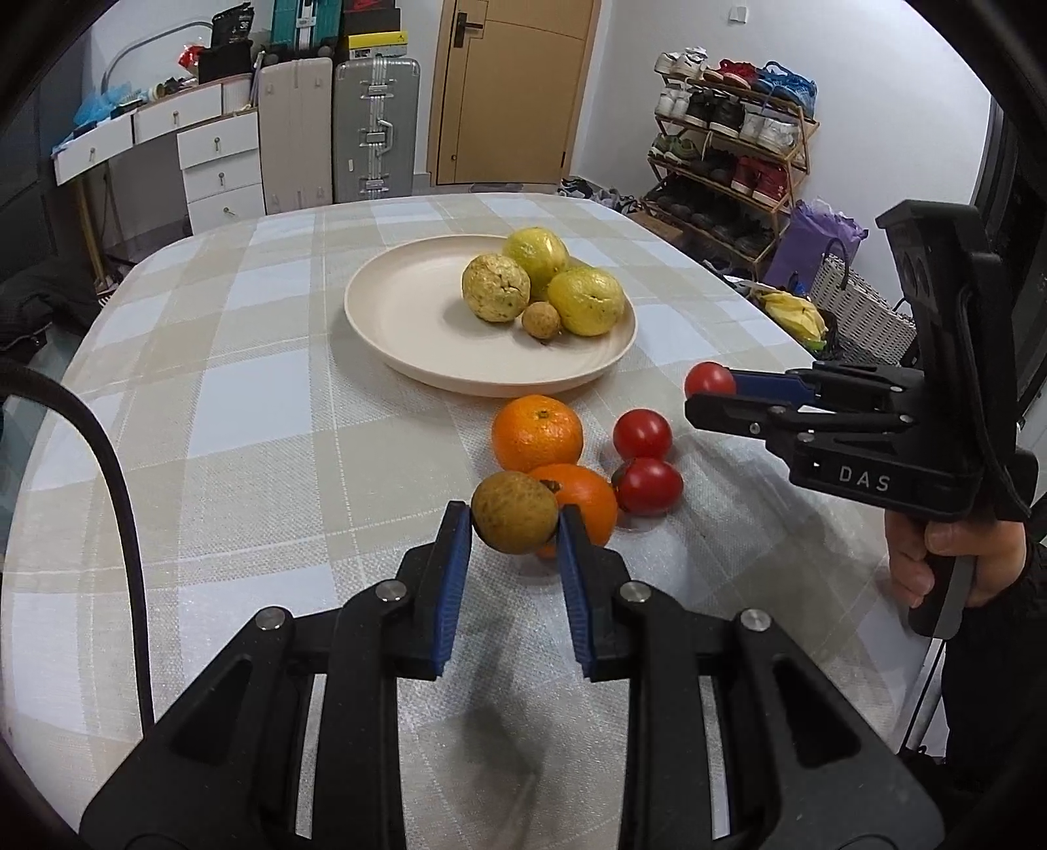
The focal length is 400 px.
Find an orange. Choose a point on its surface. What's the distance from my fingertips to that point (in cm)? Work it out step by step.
Where the fingertips would meet: at (513, 512), depth ≈ 13.1 cm
Orange: at (536, 429), depth ≈ 16.8 cm
Forward = object depth - fingertip depth = 16.8 - 13.1 = 3.7 cm
Right of the fingertips ≈ 1.0 cm
Down from the fingertips ≈ -2.6 cm
Distance = √(forward² + right² + down²) = √(3.7² + 1.0² + (-2.6)²) = 4.6 cm
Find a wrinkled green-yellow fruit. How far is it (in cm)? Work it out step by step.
Pixel: (496, 288)
Opposite edges: (462, 288), (530, 288)
Size in the image = 530 - 462 = 68 px
Real size ≈ 4.4 cm
Depth = focal length · real size / size in the image = 400 · 4.4 / 68 = 25.9 cm
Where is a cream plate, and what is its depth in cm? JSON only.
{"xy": [405, 305], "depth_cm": 27.3}
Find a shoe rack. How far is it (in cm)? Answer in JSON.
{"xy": [798, 161], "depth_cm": 103.8}
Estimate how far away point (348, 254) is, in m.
0.338
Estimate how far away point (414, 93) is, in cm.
124.4
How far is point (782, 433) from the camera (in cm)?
13.8
